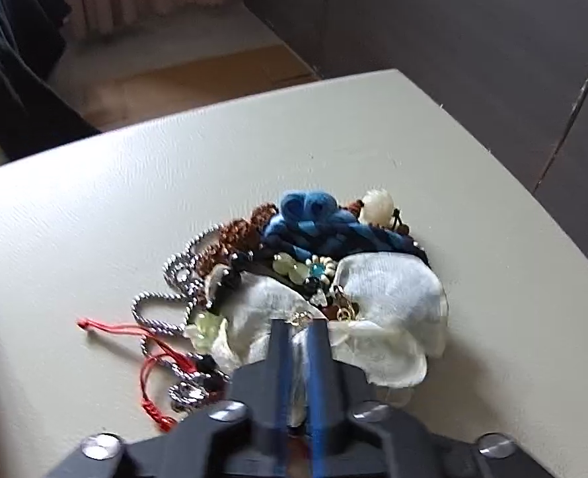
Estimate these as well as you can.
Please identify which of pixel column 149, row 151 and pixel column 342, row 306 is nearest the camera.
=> Pixel column 342, row 306.
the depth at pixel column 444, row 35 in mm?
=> 640 mm.
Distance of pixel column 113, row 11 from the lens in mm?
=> 1222 mm.
